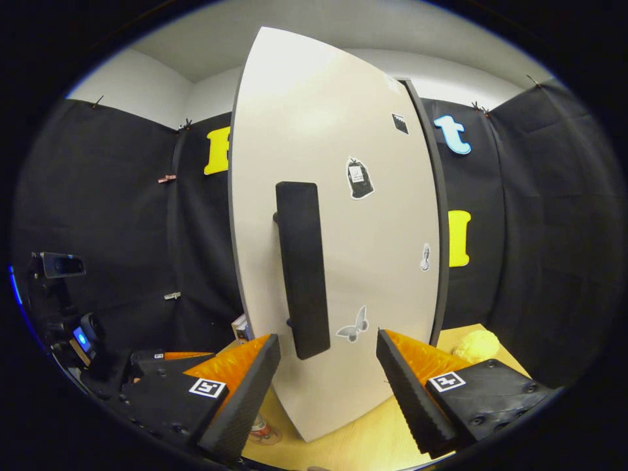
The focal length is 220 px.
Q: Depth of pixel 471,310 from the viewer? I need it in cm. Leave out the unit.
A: 85.8
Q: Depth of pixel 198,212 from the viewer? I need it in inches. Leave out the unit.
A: 37.8
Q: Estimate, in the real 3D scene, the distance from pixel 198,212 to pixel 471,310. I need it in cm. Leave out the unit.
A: 160.1
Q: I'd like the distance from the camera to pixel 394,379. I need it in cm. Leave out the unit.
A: 8.5
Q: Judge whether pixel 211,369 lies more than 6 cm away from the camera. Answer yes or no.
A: Yes
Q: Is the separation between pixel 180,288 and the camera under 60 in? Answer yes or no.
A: Yes
